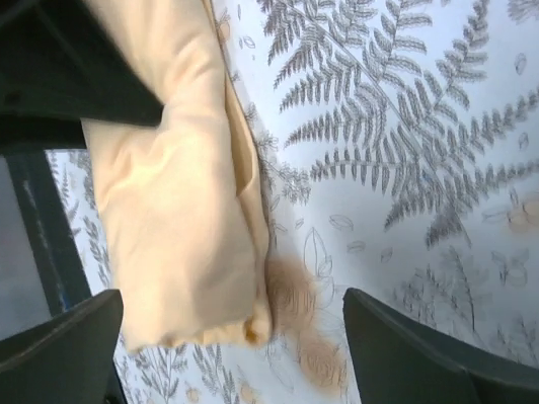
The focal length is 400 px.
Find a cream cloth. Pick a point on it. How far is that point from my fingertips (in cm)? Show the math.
Where the fingertips would meet: pixel (232, 298), depth ≈ 14.9 cm
Cream cloth: pixel (178, 184), depth ≈ 20.8 cm
Ahead = object depth − fingertip depth = 20.8 − 14.9 = 5.9 cm
Right of the fingertips ≈ -2.9 cm
Down from the fingertips ≈ -5.2 cm
Straight-line distance = √(ahead² + right² + down²) = √(5.9² + (-2.9)² + (-5.2)²) = 8.4 cm
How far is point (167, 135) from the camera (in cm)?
21.5
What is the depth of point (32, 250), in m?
0.503
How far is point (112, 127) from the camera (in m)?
0.228
